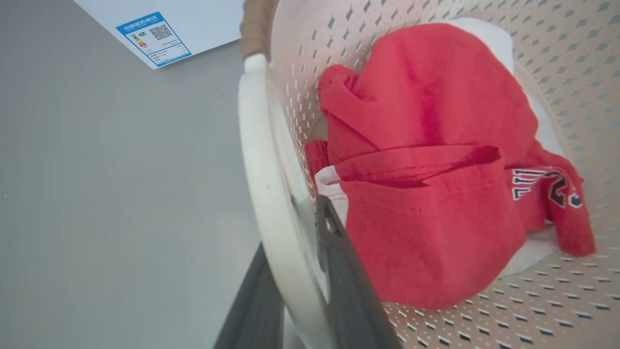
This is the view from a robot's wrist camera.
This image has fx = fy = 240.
Work out how far pixel (59, 203) is from the camera's viewpoint.
A: 243 mm
B: 155 mm
-> A
How far away does pixel (463, 63) sit from the point where this was shot?
A: 150 mm
B: 89 mm
-> A
closer one? pixel (227, 106) / pixel (415, 92)
A: pixel (227, 106)
B: pixel (415, 92)
-> B
Distance from pixel (463, 63) to pixel (415, 92)?
A: 69 mm
B: 19 mm
C: 36 mm
-> C
Camera-to-pixel (314, 42) range?
A: 68 mm
B: 138 mm
-> B
From this vantage point, how far off is pixel (231, 141)?
A: 417 mm
B: 88 mm
C: 248 mm
D: 148 mm
-> C
Taking depth into account, what's the distance between pixel (231, 141) and pixel (314, 42)?
A: 146 mm
B: 436 mm
C: 303 mm
D: 210 mm
-> A
Along the viewing direction, how far away is pixel (165, 243)?
A: 235 mm
B: 126 mm
C: 439 mm
D: 822 mm
-> A
